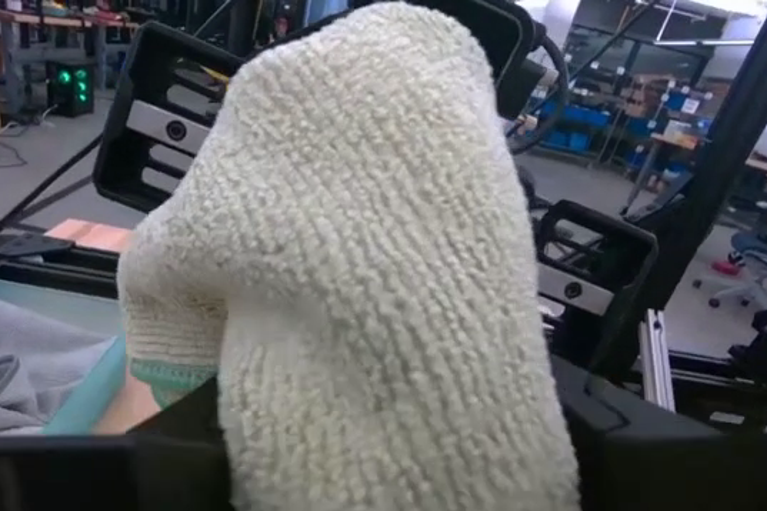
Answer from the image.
How far away is the cloth seen at (x=329, y=269) from the hand's fingertips? ~5.7 cm
Are my finger tips less than 15 cm off from the teal tray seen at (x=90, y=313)? Reply YES or NO. NO
